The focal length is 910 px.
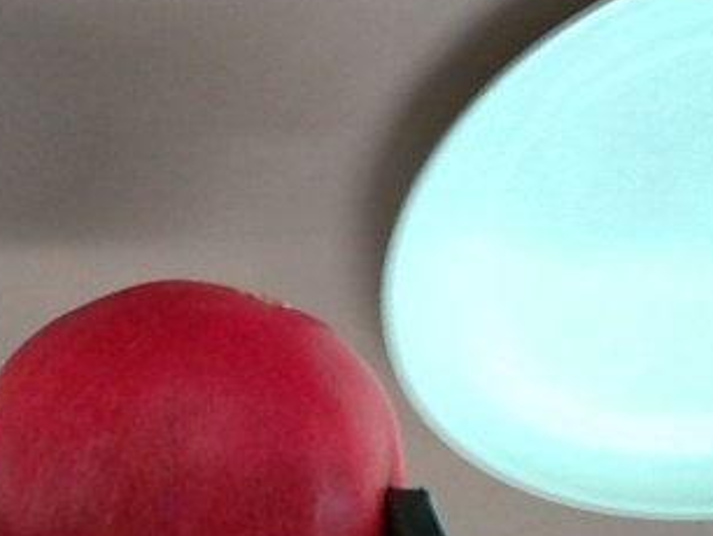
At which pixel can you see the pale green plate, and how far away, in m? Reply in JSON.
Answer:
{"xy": [693, 227], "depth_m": 0.302}

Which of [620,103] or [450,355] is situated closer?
[620,103]

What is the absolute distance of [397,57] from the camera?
267 mm

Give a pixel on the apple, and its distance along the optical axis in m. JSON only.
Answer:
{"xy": [178, 516], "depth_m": 0.121}

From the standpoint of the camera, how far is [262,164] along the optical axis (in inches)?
11.39

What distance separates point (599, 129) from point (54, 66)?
0.17 m

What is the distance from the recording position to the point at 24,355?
0.14 metres

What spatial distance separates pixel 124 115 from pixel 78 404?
16.5 cm

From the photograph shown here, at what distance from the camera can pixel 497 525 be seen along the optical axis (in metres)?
0.41

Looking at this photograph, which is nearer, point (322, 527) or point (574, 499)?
point (322, 527)

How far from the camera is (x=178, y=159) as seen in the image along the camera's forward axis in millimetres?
287

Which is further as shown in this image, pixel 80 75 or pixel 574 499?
pixel 574 499

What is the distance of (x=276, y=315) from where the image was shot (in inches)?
6.02

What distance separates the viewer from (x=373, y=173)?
0.29m

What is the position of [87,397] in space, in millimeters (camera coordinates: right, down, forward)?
(-40, 19, 131)

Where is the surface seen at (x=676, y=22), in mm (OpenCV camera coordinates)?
(87, -68, 255)

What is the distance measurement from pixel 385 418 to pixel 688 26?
162 millimetres

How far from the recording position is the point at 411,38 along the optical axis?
264mm

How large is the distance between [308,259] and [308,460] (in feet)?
0.61
